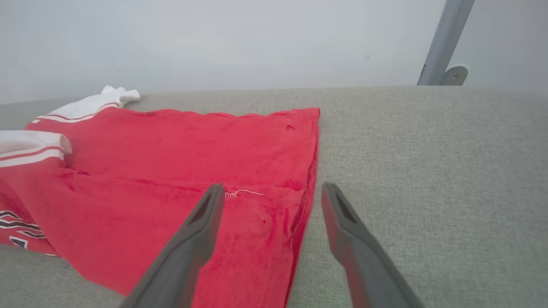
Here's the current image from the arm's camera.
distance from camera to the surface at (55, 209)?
21.1 cm.
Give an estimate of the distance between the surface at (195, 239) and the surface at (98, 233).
17.9 cm.
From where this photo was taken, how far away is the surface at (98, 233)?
19.9 cm.
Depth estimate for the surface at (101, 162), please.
26.5 cm.
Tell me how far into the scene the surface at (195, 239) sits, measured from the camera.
7.6 cm.
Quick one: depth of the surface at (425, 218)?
18.9 cm.
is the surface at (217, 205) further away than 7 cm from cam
Yes.
